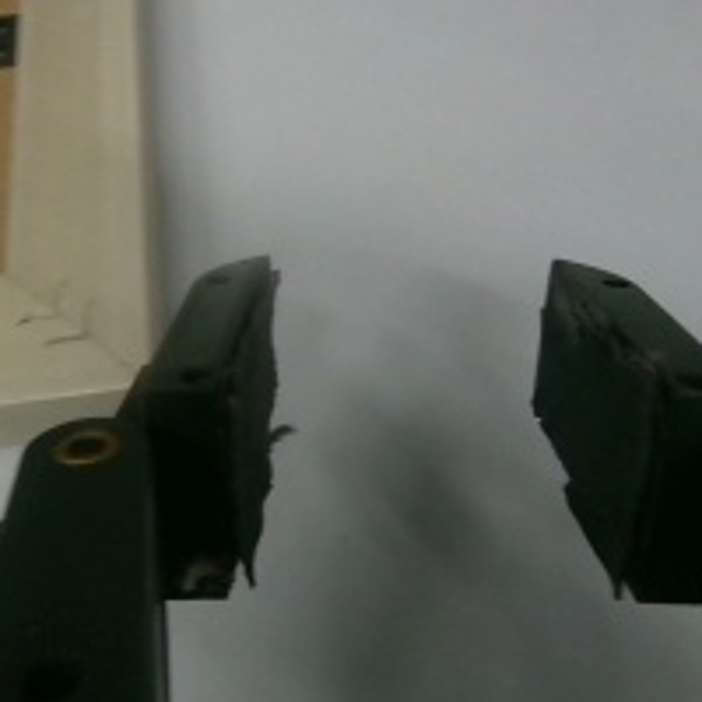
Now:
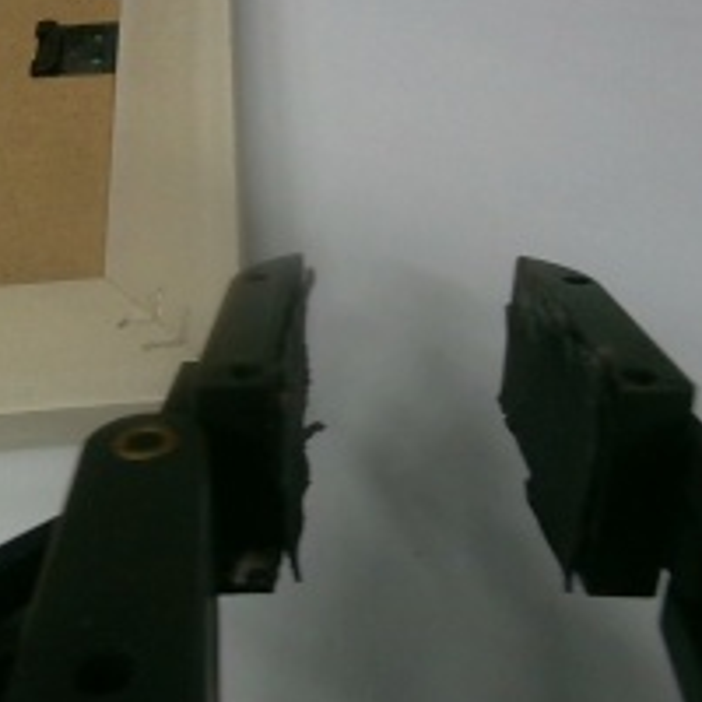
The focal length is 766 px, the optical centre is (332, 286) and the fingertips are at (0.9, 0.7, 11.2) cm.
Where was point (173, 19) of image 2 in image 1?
[76, 9]
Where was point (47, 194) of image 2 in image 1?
out of view
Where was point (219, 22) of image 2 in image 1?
[129, 11]
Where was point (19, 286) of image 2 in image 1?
out of view
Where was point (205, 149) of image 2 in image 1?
[109, 140]
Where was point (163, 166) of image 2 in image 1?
[74, 161]
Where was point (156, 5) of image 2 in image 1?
out of view
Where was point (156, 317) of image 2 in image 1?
[59, 312]
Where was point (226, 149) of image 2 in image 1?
[131, 139]
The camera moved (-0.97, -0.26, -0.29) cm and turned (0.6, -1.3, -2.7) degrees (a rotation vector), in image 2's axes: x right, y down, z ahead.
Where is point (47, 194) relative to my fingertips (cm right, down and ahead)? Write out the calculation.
In image 1: out of view, so can't triangulate
Estimated depth ≈ 15.4 cm
Right of the camera = (x - centre x) × depth / focal length = (47 - 332) × 15.4 / 766 = -5.7 cm
Down from the camera = (y - centre y) × depth / focal length = (194 - 286) × 15.4 / 766 = -1.8 cm
From the fingertips = (right, down, depth) - fingertips = (-5.7, -1.8, 15.4) - (0.9, 0.7, 11.2) = (-6.6, -2.5, 4.2) cm
Between the fingers? no
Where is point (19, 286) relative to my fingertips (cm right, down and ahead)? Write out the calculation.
In image 1: out of view, so can't triangulate
Estimated depth ≈ 12.5 cm
Right of the camera = (x - centre x) × depth / focal length = (19 - 332) × 12.5 / 766 = -5.1 cm
Down from the camera = (y - centre y) × depth / focal length = (286 - 286) × 12.5 / 766 = 0.0 cm
From the fingertips = (right, down, depth) - fingertips = (-5.1, 0.0, 12.5) - (0.9, 0.7, 11.2) = (-6.0, -0.7, 1.3) cm
Between the fingers? no
